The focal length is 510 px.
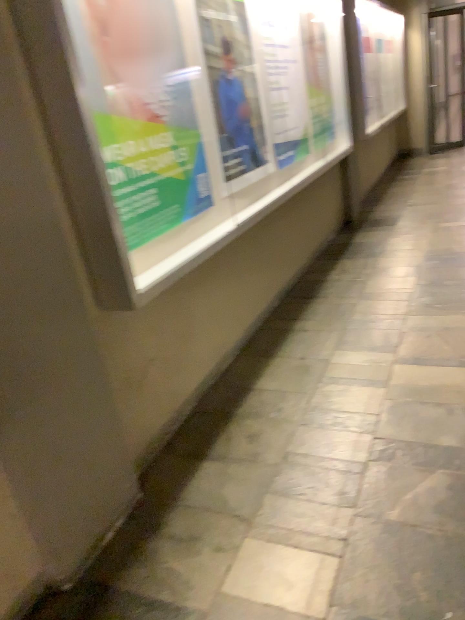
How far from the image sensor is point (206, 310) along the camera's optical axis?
2682 mm

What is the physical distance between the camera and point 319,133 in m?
4.38

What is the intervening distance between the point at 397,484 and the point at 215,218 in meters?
1.52

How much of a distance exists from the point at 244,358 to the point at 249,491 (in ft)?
3.52

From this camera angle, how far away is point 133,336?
2.10 metres

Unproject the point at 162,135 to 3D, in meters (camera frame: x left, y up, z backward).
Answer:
(0.30, 0.73, -2.22)

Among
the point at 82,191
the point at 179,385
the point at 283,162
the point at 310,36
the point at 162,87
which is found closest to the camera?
the point at 82,191

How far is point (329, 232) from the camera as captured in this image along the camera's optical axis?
4824 mm

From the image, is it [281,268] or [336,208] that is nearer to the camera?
[281,268]

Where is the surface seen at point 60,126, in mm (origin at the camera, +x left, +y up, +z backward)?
(564, 586, -1695)

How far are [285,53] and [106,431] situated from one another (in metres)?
2.96

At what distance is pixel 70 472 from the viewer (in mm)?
1667

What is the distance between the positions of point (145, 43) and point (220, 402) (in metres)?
1.65

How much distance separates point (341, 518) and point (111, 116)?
166 cm

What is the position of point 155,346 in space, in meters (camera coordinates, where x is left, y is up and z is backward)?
(0.33, -0.19, -2.24)

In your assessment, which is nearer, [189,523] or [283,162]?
[189,523]

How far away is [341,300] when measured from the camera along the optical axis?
3.53 metres

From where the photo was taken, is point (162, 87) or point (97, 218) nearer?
point (97, 218)

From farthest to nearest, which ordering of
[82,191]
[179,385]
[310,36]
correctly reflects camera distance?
[310,36] → [179,385] → [82,191]

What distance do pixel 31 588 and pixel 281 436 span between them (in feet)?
3.62

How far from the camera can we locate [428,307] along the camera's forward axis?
3.18 metres

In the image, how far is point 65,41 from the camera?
62.2 inches

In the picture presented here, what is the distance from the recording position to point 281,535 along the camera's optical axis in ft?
5.70
